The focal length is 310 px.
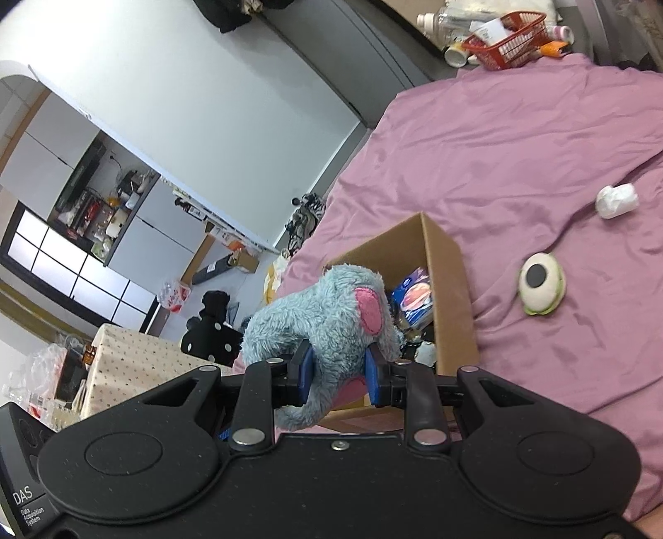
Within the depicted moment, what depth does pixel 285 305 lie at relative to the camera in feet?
0.481

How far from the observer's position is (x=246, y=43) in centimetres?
115.4

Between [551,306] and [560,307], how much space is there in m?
0.016

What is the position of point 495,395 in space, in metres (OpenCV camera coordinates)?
(0.045, 0.035, 0.076)

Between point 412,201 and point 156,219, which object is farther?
point 156,219

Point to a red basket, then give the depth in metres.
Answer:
(511,40), 0.418 metres

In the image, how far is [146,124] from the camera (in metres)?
1.032

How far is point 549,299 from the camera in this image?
0.759ft

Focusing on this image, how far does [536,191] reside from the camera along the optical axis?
1.011 feet

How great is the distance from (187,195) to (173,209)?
2.955 ft

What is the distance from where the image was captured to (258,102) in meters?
1.294

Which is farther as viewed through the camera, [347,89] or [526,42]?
[347,89]

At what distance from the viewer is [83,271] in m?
2.139

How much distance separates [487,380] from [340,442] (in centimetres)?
5.0

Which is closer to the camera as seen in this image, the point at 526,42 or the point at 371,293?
the point at 371,293

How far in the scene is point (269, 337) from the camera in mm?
143

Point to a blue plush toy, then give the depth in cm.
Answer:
(315,318), 13.1 cm

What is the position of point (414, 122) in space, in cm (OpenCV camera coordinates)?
(14.9, -30.3, 55.6)

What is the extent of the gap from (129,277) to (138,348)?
6.076 ft
